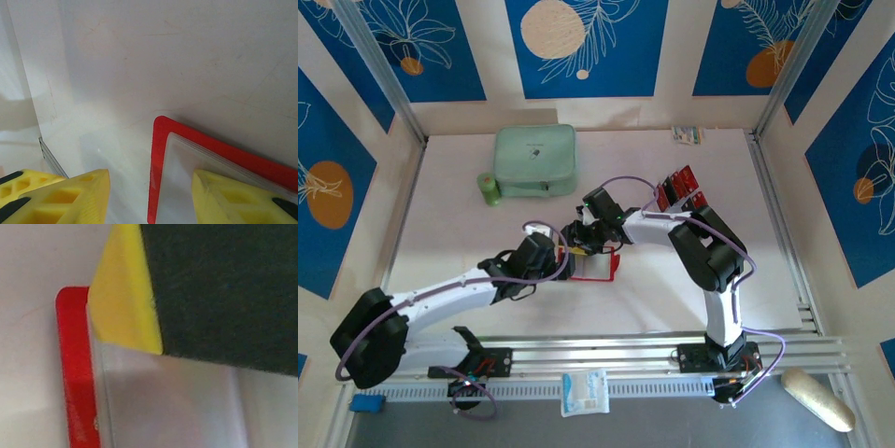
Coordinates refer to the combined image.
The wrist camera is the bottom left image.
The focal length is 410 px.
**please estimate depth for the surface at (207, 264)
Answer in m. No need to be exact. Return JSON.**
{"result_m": 0.08}

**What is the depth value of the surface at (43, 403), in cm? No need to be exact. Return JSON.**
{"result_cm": 15}

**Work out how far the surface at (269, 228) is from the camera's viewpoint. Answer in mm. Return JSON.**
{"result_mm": 75}

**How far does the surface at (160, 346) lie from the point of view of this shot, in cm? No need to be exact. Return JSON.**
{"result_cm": 9}

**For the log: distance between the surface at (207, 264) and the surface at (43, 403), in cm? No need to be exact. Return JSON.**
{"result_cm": 10}

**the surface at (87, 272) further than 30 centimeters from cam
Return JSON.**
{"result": false}

